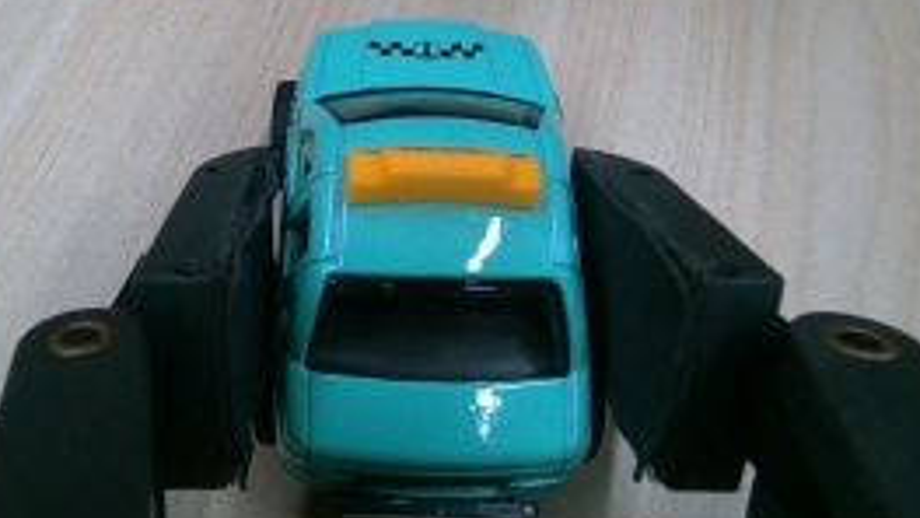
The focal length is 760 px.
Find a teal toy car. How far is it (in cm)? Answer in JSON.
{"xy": [432, 341], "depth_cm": 7.3}
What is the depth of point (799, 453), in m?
0.062
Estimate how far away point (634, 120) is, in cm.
12.5
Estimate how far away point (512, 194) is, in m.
0.072
